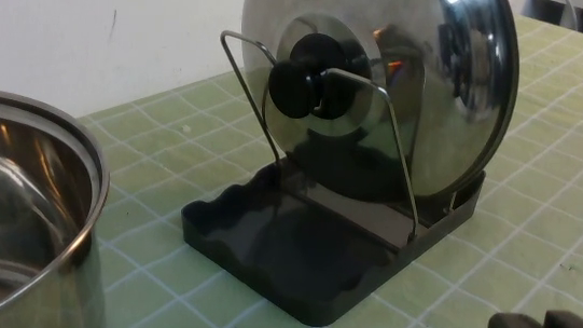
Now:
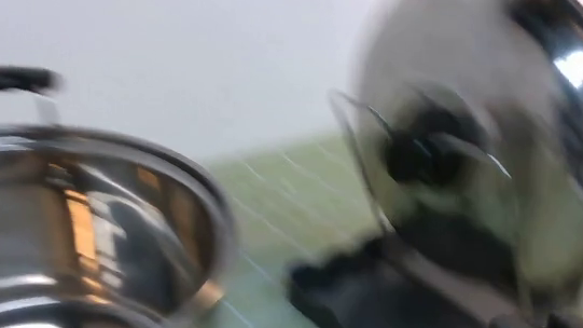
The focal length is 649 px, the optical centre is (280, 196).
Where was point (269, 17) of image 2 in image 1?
out of view
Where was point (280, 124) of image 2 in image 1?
[172, 63]
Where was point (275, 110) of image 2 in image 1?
[164, 48]
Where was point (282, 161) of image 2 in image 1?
[178, 101]
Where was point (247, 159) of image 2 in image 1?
[140, 102]
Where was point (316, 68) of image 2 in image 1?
[203, 0]
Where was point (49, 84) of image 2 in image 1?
out of view
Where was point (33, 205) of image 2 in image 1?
out of view
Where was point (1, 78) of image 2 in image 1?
out of view
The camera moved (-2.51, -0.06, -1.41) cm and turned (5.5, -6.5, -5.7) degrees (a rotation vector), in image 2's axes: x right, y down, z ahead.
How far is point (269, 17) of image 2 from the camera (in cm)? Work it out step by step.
Same point in image 1: out of view, so can't triangulate
Estimated depth: about 67.1 cm
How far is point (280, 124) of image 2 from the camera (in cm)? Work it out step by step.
Same point in image 1: (172, 63)
Lens distortion: small
With the camera's turn undone = (172, 63) rotated by (-5.5, 6.5, 5.7) degrees = (258, 122)
Shift in x = 258 - 280 = -22 px
Pixels from centre = 258 - 280 = -22 px
Depth = (focal length * move right - pixels from centre * move ahead) / shift = (649 * (-2.51) - (-22) * (-1.41)) / (-22) = (-1628.99 - 31.02) / (-22) = -1660.01 / (-22) = 75.5 cm
